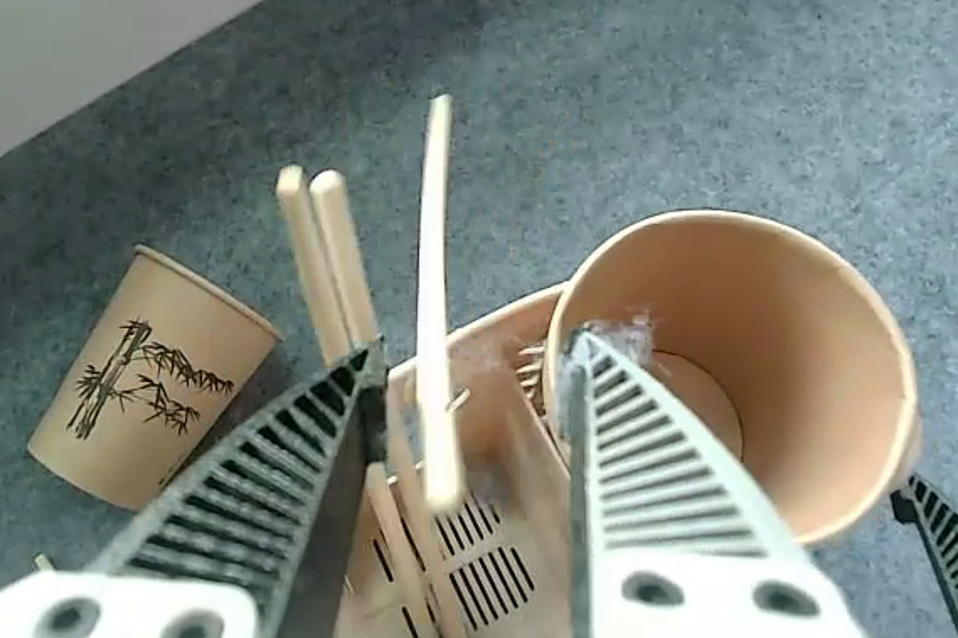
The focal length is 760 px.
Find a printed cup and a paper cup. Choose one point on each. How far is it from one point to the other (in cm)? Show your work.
Printed cup: at (143, 384), depth: about 29.6 cm
Paper cup: at (733, 347), depth: about 21.5 cm
Gap across the image: about 19.8 cm
Depth gap = 29.6 - 21.5 = 8.1 cm
Straight-line distance = sqrt(gap across the image^2 + depth gap^2) = sqrt(19.8^2 + 8.1^2) = 21.4 cm
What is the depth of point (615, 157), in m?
0.399
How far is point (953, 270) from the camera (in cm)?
35.6
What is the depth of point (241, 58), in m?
0.438
